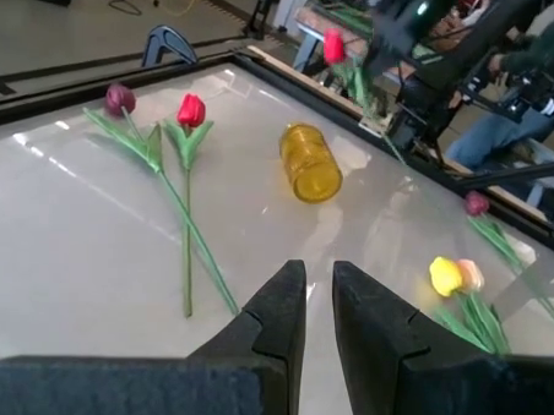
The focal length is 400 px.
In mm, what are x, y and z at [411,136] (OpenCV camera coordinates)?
(243, -128, 713)

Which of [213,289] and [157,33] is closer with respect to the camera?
[213,289]

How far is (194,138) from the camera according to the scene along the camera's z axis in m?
0.475

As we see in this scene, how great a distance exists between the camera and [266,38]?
418.6 cm

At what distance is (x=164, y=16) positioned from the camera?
355.6 cm

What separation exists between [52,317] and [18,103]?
0.835 feet

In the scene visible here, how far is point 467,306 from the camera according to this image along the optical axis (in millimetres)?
446

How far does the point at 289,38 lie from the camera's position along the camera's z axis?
4426 mm

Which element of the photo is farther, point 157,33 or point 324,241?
point 157,33

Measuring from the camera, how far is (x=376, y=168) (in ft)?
2.185

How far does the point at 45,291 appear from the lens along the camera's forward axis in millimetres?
278

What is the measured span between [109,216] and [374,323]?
13.01 inches

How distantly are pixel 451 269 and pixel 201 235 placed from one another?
0.946 feet

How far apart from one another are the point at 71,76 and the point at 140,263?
226.7 centimetres

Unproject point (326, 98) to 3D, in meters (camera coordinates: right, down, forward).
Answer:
(0.100, -0.218, 0.796)

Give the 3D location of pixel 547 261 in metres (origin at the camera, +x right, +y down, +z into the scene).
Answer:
(0.459, 0.092, 0.656)

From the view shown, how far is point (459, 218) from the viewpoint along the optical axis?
2.096ft

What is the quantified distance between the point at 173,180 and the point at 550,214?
2.490 feet

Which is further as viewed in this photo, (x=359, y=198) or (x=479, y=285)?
(x=359, y=198)

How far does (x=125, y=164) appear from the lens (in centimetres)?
41.7

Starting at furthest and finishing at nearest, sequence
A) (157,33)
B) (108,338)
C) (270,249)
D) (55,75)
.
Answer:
(55,75) → (157,33) → (270,249) → (108,338)

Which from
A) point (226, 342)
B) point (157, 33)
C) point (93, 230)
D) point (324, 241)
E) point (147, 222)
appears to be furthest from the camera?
point (157, 33)

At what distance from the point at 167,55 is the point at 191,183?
33.6 centimetres
